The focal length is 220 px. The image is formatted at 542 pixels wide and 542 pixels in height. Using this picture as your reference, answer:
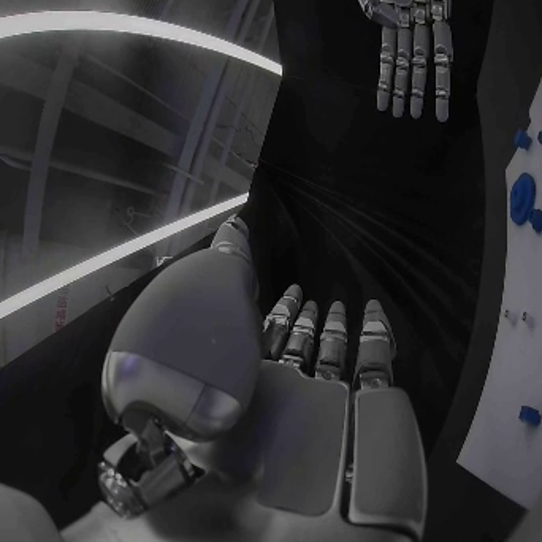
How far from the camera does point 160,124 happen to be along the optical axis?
71.34 inches

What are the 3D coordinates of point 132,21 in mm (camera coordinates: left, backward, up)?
(943, -893, 1409)

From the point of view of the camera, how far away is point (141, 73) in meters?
1.45

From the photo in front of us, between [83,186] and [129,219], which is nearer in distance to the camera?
[83,186]

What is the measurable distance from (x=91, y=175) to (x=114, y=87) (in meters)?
0.69

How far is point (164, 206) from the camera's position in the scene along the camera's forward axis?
214.1 centimetres

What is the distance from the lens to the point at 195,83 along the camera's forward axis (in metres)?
1.93

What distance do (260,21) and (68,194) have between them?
3.00 metres

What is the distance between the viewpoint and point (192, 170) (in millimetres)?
2113

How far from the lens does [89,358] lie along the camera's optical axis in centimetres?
63.8

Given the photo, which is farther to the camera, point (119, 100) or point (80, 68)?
point (119, 100)

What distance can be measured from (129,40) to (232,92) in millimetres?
1262

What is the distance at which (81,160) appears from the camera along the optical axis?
4.263ft

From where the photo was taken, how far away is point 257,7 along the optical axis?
207.7 centimetres

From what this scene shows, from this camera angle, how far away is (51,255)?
54.18 inches

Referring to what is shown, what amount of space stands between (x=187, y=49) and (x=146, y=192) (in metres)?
1.34

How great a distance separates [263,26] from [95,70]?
235.7 centimetres

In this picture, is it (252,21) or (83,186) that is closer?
(83,186)

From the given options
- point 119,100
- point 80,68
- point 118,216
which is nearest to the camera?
point 80,68

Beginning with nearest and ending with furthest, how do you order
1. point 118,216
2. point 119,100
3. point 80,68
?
point 80,68
point 119,100
point 118,216

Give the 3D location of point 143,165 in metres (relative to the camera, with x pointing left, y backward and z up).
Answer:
(1.245, -1.780, 0.813)

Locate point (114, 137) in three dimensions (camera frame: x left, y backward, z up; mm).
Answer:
(1383, -1449, 937)

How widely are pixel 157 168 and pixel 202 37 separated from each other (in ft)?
3.73
